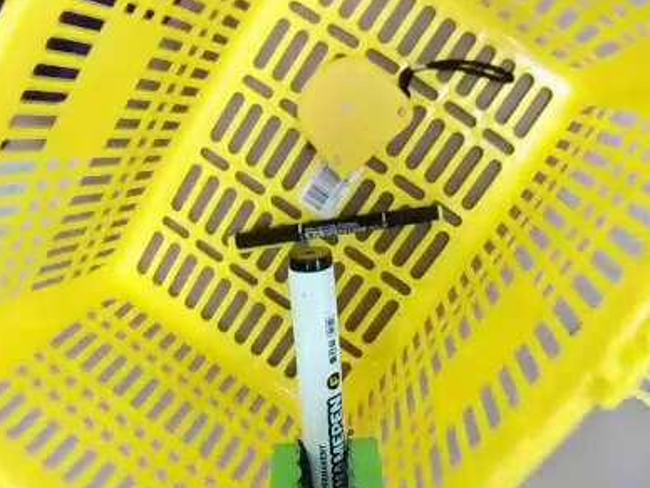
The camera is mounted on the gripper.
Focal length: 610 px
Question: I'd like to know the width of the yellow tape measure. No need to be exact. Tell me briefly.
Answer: I'd put it at 0.06 meters.

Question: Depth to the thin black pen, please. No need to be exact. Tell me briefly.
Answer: About 0.36 meters.

